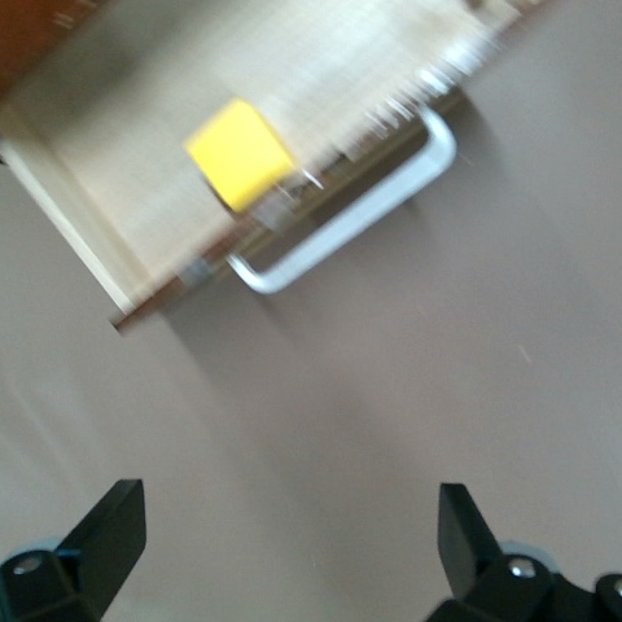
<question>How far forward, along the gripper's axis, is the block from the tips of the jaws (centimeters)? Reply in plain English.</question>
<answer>Measured along the approach axis, the fingertips are short of the block by 18.0 cm.</answer>
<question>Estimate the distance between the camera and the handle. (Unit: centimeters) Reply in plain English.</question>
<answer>The handle lies at roughly 36.1 cm from the camera.</answer>
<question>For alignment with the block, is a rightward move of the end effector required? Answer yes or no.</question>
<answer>No.</answer>
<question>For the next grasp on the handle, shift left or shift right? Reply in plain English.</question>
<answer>To grasp the handle, the jaws have to slide right.</answer>
